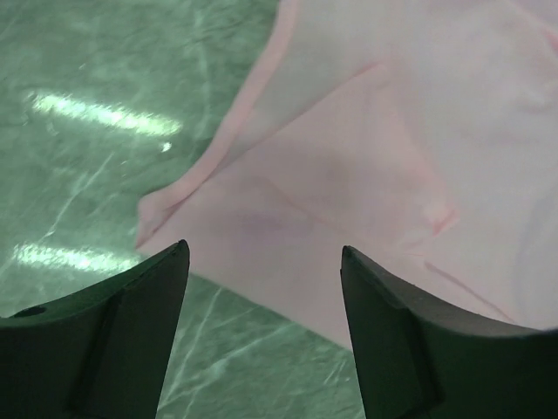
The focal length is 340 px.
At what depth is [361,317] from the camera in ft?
0.380

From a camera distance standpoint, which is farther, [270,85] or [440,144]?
[440,144]

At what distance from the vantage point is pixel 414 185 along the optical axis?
0.959 feet

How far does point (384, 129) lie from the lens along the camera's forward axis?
0.904ft

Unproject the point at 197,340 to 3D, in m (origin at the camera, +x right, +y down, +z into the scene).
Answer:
(-0.063, 0.102, 0.269)

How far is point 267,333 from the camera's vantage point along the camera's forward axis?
0.927 ft

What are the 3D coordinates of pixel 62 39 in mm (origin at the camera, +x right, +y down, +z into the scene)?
(-134, -107, 209)

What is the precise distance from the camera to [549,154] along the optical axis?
12.77 inches

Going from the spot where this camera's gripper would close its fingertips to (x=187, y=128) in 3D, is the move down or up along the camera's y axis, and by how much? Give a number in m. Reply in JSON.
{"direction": "up", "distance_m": 0.076}

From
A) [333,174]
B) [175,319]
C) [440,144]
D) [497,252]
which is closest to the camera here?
[175,319]

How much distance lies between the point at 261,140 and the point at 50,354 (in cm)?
20.9

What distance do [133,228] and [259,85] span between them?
13.5 centimetres

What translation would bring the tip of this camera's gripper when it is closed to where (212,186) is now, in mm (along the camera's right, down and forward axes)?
(-42, -36, 100)

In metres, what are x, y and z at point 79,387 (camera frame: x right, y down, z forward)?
(-0.041, 0.037, 0.071)

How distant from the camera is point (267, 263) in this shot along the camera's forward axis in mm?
271

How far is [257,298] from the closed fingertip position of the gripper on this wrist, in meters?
0.136

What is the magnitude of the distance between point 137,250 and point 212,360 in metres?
0.108

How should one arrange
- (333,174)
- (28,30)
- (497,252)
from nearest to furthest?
1. (28,30)
2. (333,174)
3. (497,252)

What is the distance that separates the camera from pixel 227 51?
235 millimetres

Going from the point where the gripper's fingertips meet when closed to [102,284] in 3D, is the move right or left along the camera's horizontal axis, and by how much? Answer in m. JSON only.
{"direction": "left", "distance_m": 0.045}

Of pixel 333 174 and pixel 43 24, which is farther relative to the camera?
pixel 333 174

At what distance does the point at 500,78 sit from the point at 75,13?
332 millimetres

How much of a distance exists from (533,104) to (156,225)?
13.56 inches

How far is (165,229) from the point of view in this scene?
24.6 centimetres

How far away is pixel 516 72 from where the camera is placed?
0.298m

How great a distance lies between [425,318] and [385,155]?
22.5 cm
